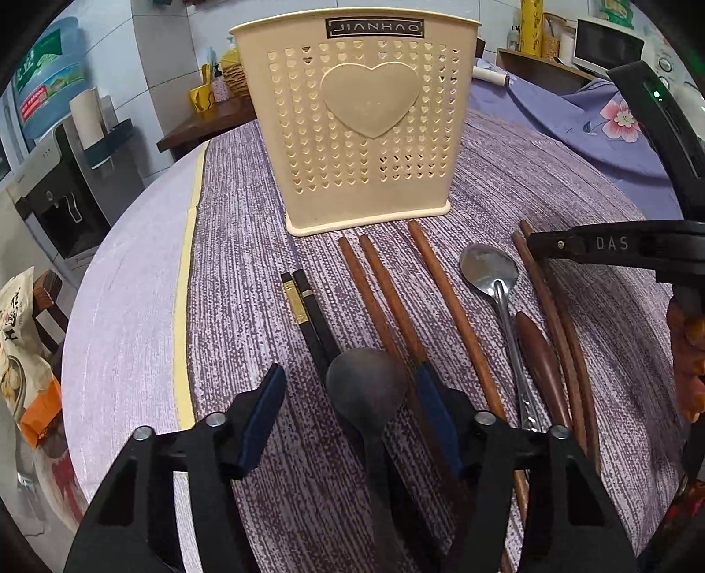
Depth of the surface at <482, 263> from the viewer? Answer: ~6.3 inches
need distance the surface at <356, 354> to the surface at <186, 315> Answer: ~4.7 inches
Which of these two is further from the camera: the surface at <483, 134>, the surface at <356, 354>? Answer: the surface at <483, 134>
